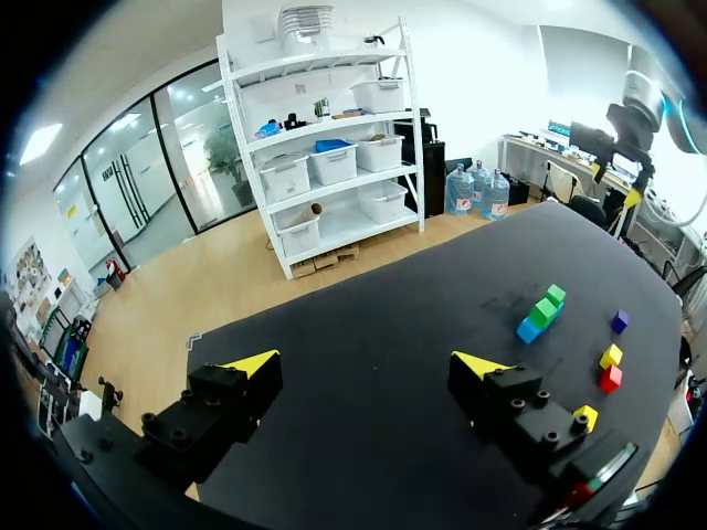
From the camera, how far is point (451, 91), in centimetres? 165.0 centimetres or so.
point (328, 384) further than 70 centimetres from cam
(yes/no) no
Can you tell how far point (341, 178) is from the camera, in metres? Somewhere near 1.394 metres.
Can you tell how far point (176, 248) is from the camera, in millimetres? Roughly 2403 millimetres from the viewpoint.
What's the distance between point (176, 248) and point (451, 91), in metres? It comes to 3.783 metres.
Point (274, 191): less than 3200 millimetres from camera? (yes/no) yes
